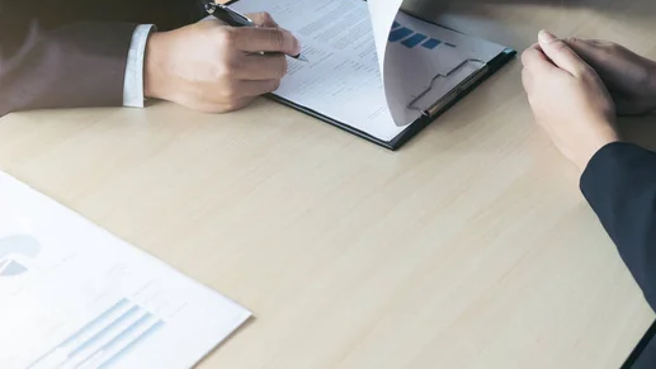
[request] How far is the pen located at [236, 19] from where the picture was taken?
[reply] 43.2 in
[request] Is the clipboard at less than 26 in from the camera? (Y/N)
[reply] N
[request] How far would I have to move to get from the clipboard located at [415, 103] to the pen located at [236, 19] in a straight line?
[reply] 7.5 in
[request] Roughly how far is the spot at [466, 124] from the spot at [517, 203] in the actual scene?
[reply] 4.3 in
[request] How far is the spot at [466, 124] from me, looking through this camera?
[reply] 41.4 in
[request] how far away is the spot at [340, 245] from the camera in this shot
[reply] 36.7 in
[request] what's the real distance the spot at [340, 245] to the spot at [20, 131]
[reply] 12.8 in
